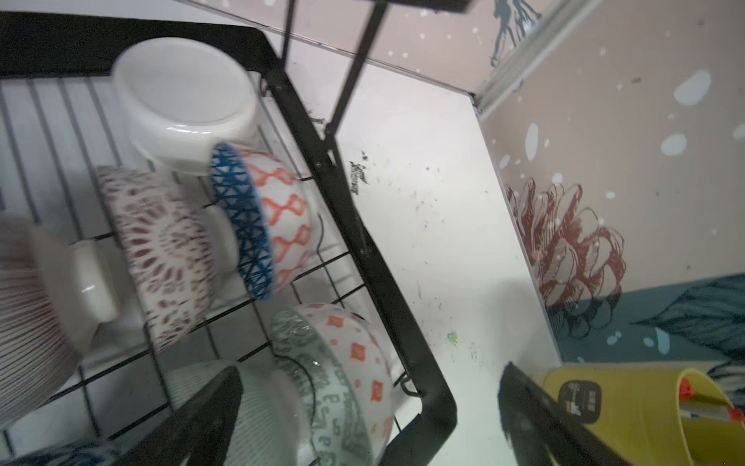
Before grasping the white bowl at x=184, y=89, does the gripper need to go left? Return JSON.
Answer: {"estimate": true}
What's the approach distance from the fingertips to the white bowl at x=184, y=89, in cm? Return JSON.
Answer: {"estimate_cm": 17.8}
